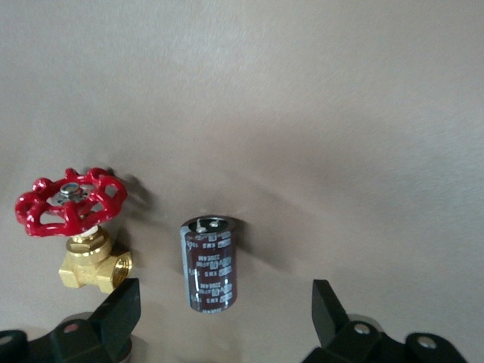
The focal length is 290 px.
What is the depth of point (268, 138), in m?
0.156
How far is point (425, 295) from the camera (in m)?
0.168
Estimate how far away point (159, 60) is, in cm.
15.4
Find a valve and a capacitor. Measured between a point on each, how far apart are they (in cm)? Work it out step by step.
Valve: at (76, 231), depth ~ 13.7 cm
Capacitor: at (210, 262), depth ~ 15.1 cm
Difference across the image ~ 6.4 cm
Depth difference = 15.1 - 13.7 = 1.4 cm
Straight-line distance = sqrt(difference across the image**2 + depth difference**2) = sqrt(6.4**2 + 1.4**2) = 6.6 cm
